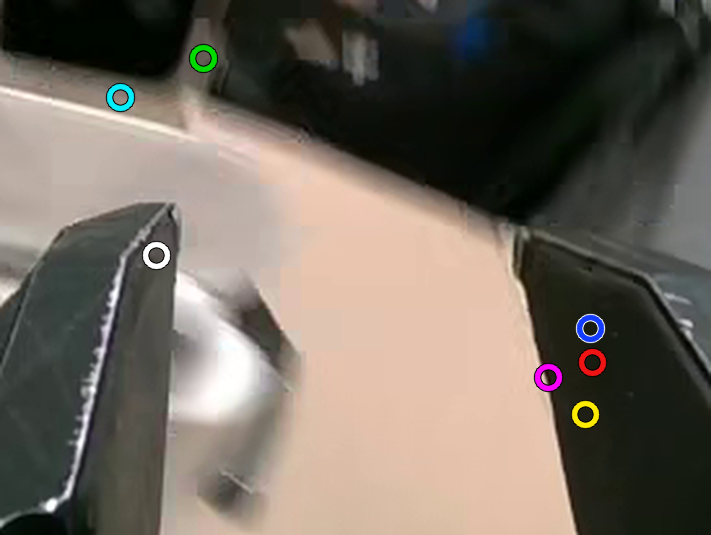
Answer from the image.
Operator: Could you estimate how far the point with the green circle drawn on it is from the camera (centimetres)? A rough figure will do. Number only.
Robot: 19
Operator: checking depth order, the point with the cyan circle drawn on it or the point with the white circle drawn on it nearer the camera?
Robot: point with the white circle drawn on it
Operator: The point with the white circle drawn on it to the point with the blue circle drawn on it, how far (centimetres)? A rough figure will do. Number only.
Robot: 4
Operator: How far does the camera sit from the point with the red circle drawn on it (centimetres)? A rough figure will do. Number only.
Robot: 9
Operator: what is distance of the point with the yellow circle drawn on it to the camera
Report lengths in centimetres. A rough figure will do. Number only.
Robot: 9
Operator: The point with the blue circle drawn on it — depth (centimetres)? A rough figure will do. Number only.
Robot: 9
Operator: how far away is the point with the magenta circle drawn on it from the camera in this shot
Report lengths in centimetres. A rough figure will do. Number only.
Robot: 10
